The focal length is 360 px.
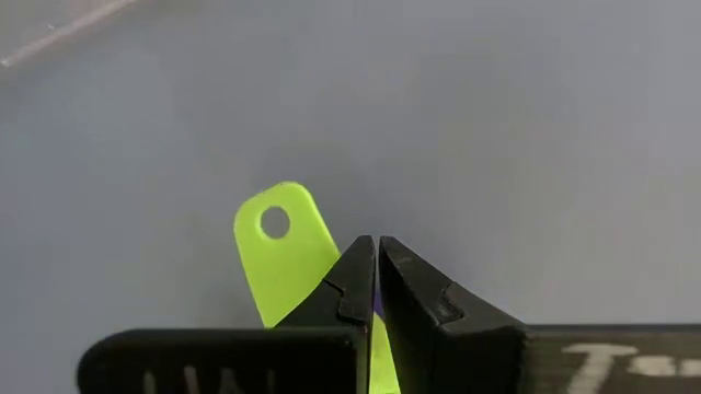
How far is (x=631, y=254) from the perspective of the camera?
0.548ft

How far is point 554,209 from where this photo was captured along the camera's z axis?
6.53 inches

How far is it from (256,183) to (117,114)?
0.247 ft

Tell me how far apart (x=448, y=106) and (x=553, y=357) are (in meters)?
0.140

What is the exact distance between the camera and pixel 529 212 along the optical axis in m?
0.167

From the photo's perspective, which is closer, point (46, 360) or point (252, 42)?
point (252, 42)

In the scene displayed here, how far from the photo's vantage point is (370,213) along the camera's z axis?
17.2cm

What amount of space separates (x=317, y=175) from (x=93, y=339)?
15.7 centimetres

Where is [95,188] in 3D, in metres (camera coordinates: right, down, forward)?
(-0.128, -0.003, 0.180)

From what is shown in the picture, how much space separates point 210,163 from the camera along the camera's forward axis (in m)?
0.173

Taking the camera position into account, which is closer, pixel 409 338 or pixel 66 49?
pixel 409 338

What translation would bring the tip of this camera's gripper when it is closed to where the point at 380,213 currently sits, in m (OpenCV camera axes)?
(0.005, -0.009, 0.063)

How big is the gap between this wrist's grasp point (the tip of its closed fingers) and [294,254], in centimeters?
2.8

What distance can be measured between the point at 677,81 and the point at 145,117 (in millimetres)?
240

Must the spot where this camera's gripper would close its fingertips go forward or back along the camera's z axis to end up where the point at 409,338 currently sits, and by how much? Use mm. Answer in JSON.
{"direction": "back", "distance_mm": 37}

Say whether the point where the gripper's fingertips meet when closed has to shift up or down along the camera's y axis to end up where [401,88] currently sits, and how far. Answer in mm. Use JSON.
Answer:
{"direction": "up", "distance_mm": 67}

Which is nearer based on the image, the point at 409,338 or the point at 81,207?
the point at 409,338

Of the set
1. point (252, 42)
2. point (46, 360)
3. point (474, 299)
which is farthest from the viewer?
point (46, 360)

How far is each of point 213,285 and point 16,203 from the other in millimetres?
111

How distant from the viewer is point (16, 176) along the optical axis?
0.182 metres

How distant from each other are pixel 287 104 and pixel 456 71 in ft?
0.254

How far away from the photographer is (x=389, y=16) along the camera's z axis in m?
0.156

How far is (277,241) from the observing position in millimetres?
116

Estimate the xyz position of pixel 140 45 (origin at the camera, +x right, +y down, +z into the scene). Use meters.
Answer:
(-0.097, -0.070, 0.166)

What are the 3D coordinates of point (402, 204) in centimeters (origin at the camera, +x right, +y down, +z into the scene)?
(2.6, 0.4, 17.1)

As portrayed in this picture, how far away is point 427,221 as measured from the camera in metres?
0.171

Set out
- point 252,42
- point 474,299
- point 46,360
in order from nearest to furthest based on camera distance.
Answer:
point 474,299 → point 252,42 → point 46,360
